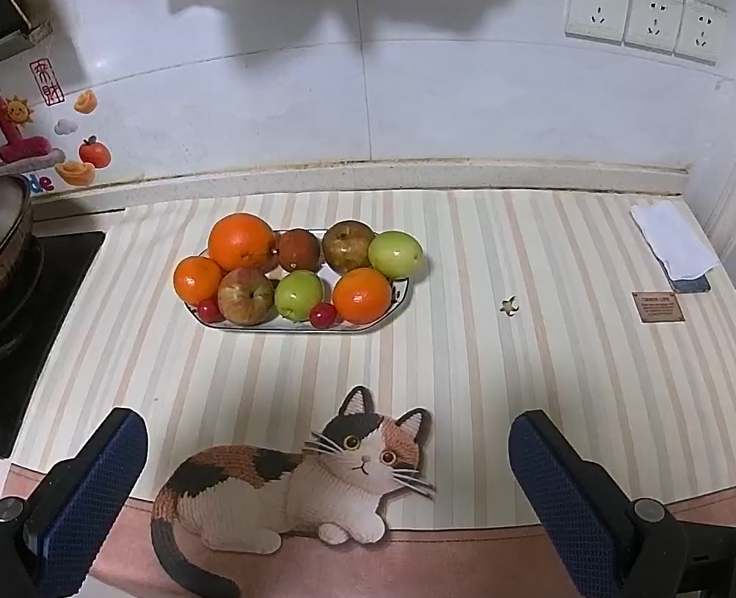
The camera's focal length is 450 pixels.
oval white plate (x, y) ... (398, 295)
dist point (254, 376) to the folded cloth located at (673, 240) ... 60.3 centimetres
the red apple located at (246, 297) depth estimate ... 47.9 centimetres
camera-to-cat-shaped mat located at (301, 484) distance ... 40.9 centimetres
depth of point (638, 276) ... 54.2 centimetres
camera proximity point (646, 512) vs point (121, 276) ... point (646, 512)
